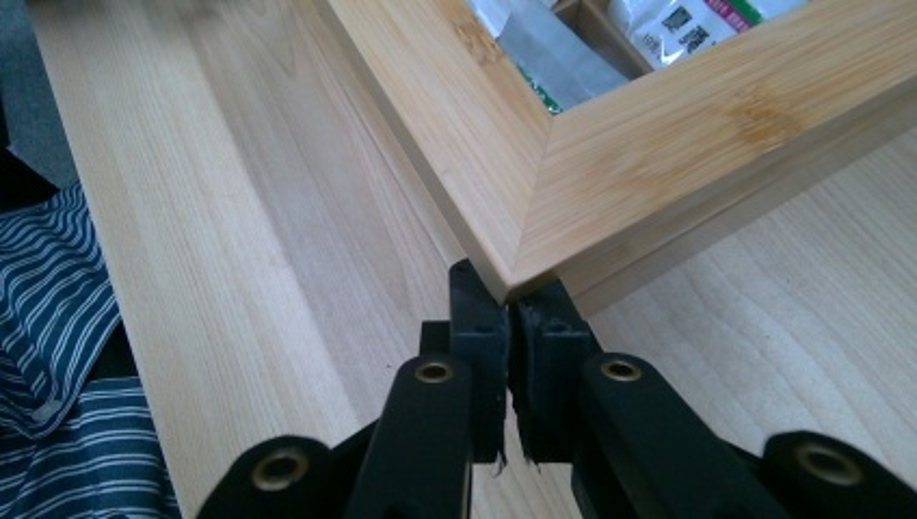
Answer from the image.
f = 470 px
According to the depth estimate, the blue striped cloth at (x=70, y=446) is 24.8 cm from the camera.
